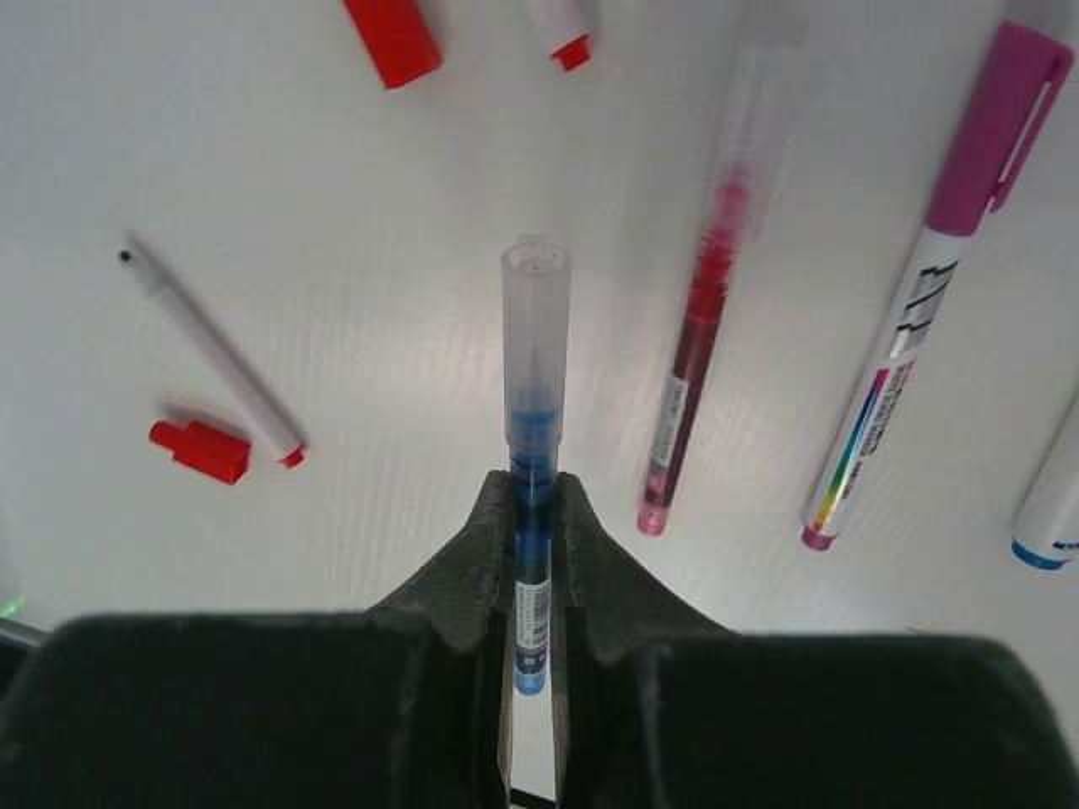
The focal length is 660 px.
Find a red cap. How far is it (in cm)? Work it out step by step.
Pixel: (199, 445)
Opposite edges: (152, 426), (247, 466)
Apparent size = √((247 - 152)² + (466 - 426)²) = 103 px
True size ≈ 3.6 cm
Depth = focal length · true size / apparent size = 660 · 3.6 / 103 = 23.1 cm
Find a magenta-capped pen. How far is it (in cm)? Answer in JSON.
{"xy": [1024, 68], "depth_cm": 13.1}
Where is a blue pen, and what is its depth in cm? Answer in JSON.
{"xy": [542, 361], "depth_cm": 12.2}
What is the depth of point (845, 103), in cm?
14.7
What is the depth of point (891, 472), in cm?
19.2
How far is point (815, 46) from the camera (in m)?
0.143
